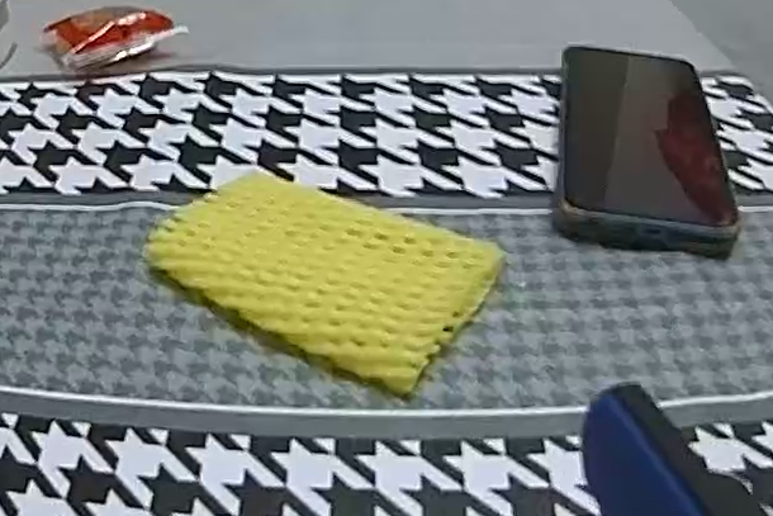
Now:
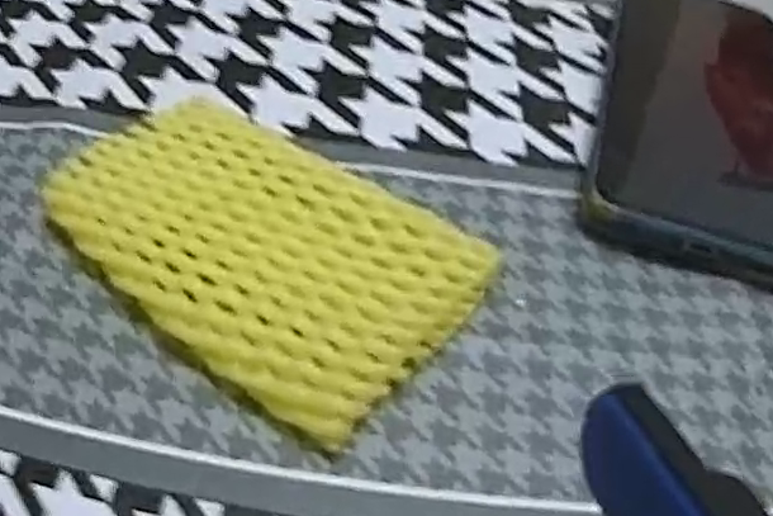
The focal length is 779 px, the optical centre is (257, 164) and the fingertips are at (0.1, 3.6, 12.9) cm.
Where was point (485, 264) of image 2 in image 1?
[491, 257]
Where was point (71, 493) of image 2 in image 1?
[217, 449]
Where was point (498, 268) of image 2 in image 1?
[501, 263]
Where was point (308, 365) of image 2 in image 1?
[379, 332]
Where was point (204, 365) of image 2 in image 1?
[300, 349]
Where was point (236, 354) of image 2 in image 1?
[324, 334]
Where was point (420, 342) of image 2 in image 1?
[454, 312]
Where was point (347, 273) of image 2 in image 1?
[394, 272]
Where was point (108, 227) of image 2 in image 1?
[207, 262]
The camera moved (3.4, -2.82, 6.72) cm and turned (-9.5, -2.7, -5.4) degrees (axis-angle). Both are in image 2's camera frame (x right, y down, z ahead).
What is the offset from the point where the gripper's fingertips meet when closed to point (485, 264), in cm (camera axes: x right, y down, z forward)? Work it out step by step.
Match in image 1: (491, 257)
Lens distortion: small
Without the rotation = (491, 257) rotated by (9.5, 2.7, 5.4) degrees = (526, 151)
Shift in y = 151 - 264 = -113 px
Pixels from centre = 151 - 164 = -13 px
Depth = (focal length * move down - pixels from centre * move ahead) / shift = (779 * (-2.82) - (-13) * 6.72) / (-113) = (-2196.78 - (-87.36)) / (-113) = -2109.42 / (-113) = 18.7 cm
Right of the camera ≈ 5.7 cm
Down from the camera ≈ 2.5 cm
From the fingertips = (right, down, depth) - fingertips = (5.7, 2.5, 18.7) - (0.1, 3.6, 12.9) = (5.6, -1.1, 5.8) cm
Between the fingers? no
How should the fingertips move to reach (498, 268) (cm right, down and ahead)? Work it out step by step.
Match in image 1: (501, 263)
Lens distortion: small
Without the rotation = (501, 263) rotated by (9.5, 2.7, 5.4) degrees = (535, 158)
Shift in y = 158 - 268 = -110 px
Pixels from centre = 158 - 164 = -6 px
Depth = (focal length * move down - pixels from centre * move ahead) / shift = (779 * (-2.82) - (-6) * 6.72) / (-110) = (-2196.78 - (-40.32)) / (-110) = -2156.46 / (-110) = 19.6 cm
Right of the camera ≈ 6.3 cm
Down from the camera ≈ 2.7 cm
From the fingertips = (right, down, depth) - fingertips = (6.3, 2.7, 19.6) - (0.1, 3.6, 12.9) = (6.2, -0.9, 6.7) cm
Between the fingers? no
